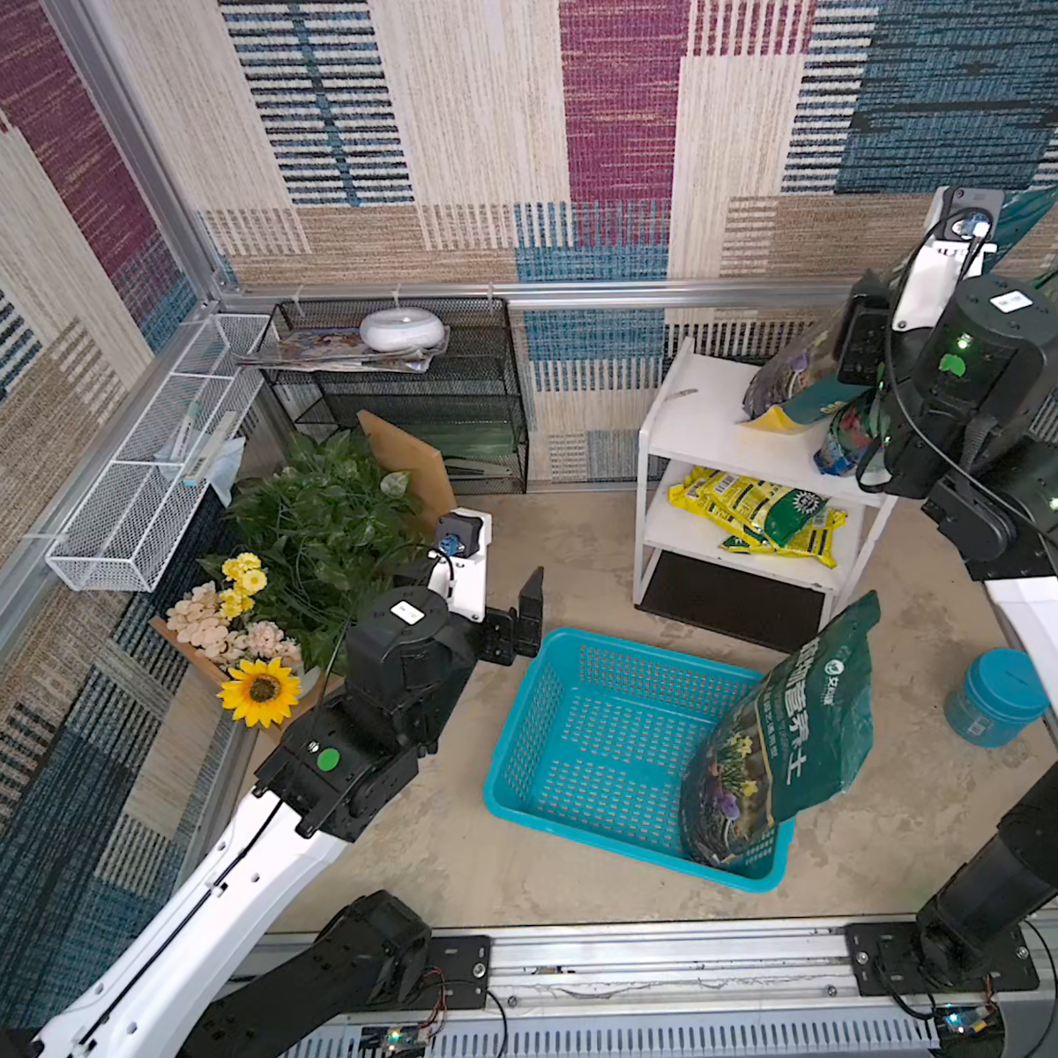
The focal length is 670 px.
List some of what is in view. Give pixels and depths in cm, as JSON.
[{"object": "yellow green fertilizer bag", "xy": [739, 503], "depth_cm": 88.6}, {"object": "white round device", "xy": [399, 329], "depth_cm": 87.8}, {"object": "black mesh rack", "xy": [469, 405], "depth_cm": 112.9}, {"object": "white metal shelf", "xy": [738, 526], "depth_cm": 89.1}, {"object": "teal plastic basket", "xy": [594, 737], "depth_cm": 92.8}, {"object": "wooden plant stand", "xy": [423, 464], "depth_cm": 87.7}]
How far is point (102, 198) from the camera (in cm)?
75.7
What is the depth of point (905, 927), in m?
0.770
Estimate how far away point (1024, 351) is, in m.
0.354
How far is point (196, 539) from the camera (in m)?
0.917
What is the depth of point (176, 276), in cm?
88.7
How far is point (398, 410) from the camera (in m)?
1.123
